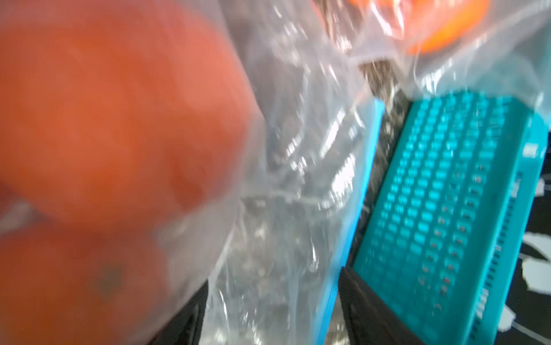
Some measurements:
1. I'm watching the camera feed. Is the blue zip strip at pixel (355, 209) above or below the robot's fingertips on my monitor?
above
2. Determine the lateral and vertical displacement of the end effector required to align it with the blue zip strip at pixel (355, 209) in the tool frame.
9.8 cm right; 5.3 cm down
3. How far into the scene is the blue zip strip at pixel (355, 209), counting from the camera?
22.4 cm
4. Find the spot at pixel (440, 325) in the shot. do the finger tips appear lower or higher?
higher
